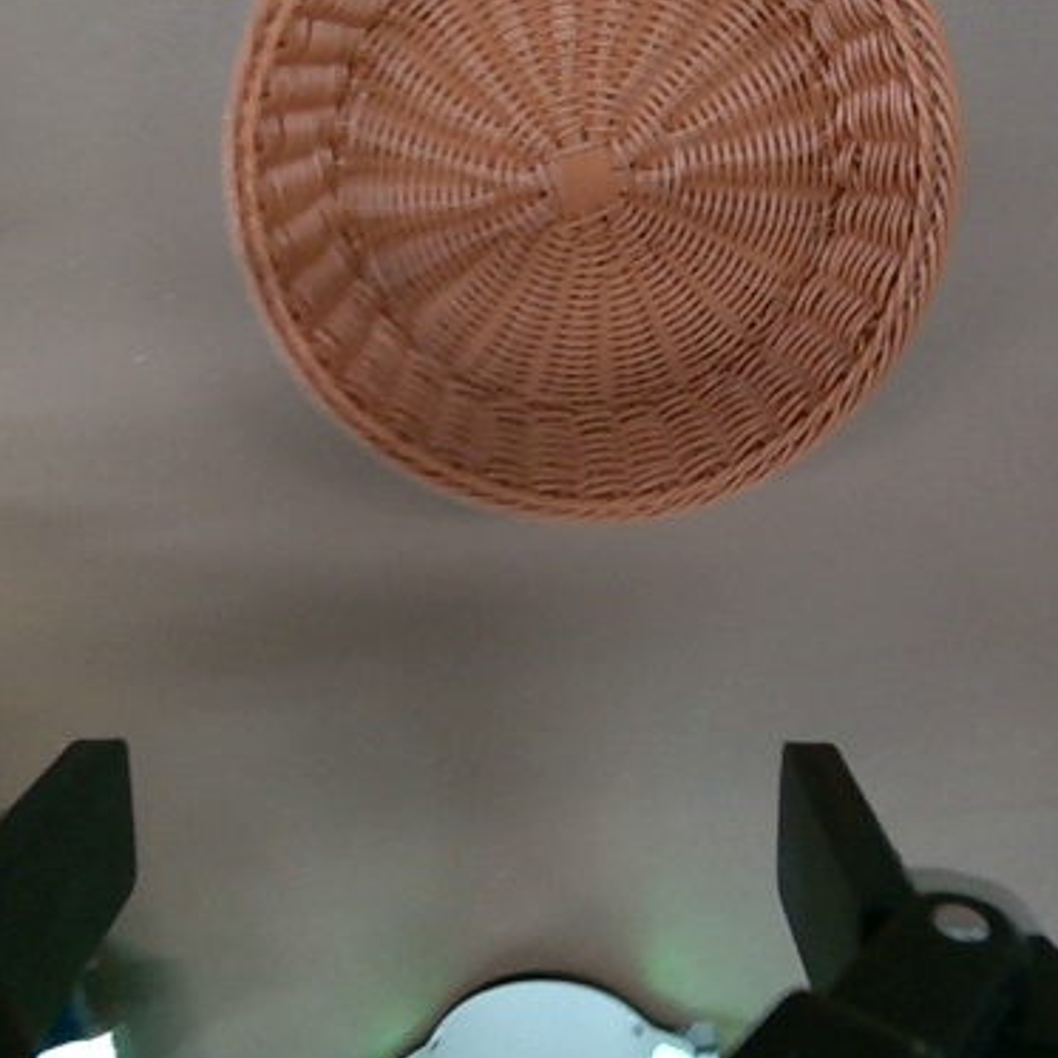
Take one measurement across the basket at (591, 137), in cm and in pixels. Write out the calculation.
True span ~ 28.7 cm
Opposite edges: (228, 151), (957, 151)
Apparent span = 957 - 228 = 729 px
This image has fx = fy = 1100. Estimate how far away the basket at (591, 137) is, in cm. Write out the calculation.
Distance = focal length * true span / apparent span = 1100 * 28.7 / 729 = 43.3 cm
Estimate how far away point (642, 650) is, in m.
0.58
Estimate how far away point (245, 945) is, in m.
0.66
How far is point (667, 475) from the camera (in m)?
0.50
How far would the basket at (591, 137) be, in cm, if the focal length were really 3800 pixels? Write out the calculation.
Distance = focal length * true span / apparent span = 3800 * 28.7 / 729 = 149.6 cm
